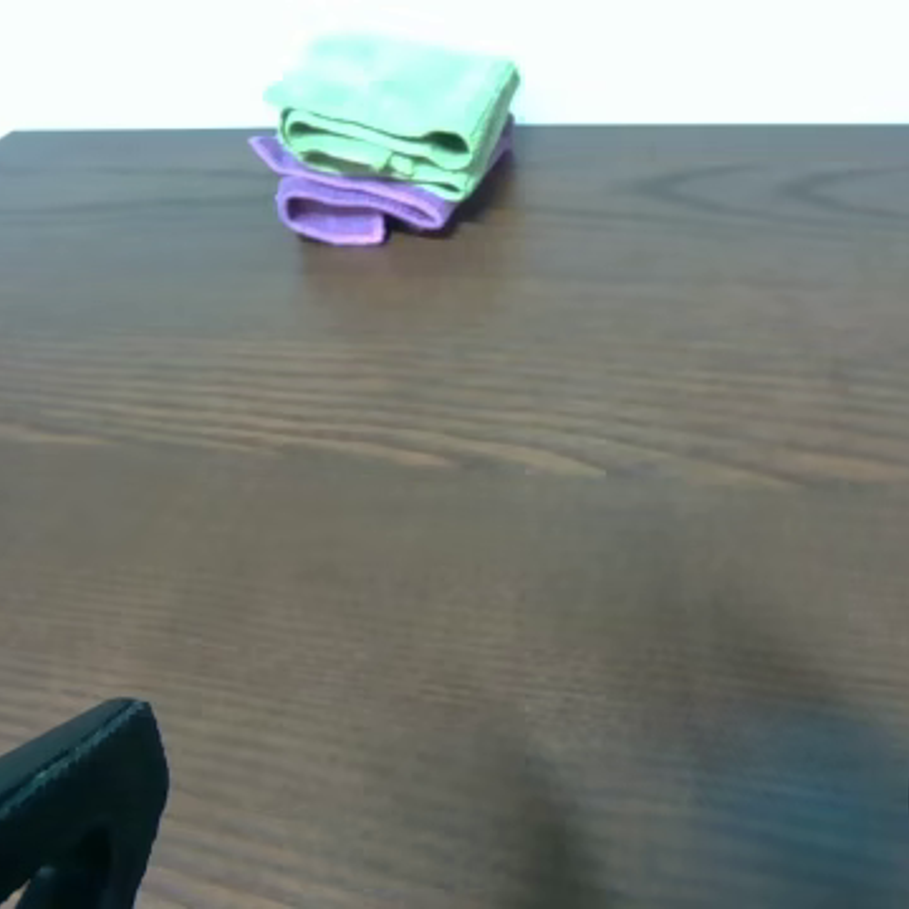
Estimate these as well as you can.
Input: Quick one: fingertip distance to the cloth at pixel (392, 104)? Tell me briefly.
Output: Around 432 mm, I'd say.
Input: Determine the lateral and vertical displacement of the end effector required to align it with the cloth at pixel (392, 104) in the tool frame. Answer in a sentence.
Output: It's 77 mm left and 48 mm up.
